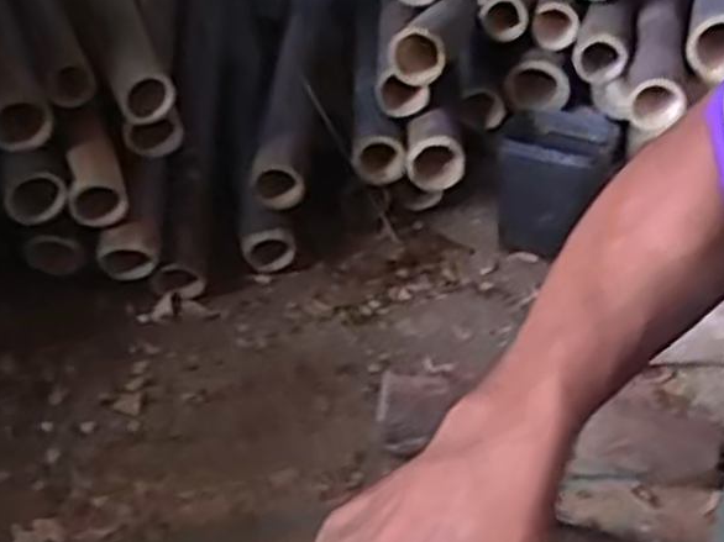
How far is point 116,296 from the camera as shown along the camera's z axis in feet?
2.937

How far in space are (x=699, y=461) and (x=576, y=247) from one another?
345 mm

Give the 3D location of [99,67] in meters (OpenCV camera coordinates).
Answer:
(-0.303, -0.235, 1.085)

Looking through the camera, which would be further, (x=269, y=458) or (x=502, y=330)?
(x=502, y=330)

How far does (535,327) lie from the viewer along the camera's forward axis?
16.57 inches

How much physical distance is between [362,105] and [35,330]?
1.373 ft

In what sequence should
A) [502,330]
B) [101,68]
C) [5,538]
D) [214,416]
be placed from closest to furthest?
[5,538]
[214,416]
[502,330]
[101,68]

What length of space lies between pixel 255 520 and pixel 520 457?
0.362m

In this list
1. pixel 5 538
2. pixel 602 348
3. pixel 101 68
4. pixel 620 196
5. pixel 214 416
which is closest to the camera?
pixel 602 348

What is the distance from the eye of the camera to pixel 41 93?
823mm

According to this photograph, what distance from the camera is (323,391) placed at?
2.646 ft

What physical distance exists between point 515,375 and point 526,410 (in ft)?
0.067

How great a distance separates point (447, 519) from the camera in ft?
1.217

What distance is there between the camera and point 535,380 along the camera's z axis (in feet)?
1.300

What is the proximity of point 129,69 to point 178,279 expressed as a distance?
37.8 centimetres

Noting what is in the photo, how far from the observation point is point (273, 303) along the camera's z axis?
915mm

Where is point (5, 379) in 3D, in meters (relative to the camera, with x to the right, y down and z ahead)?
(-0.307, 0.094, 0.809)

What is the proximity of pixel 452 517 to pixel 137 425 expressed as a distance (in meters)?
0.455

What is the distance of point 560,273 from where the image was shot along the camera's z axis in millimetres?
439

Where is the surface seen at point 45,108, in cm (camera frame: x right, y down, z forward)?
(-27.6, -14.2, 81.7)

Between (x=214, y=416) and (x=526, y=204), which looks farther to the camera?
(x=526, y=204)

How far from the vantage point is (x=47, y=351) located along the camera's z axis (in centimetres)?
84.0

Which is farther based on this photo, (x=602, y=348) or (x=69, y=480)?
(x=69, y=480)
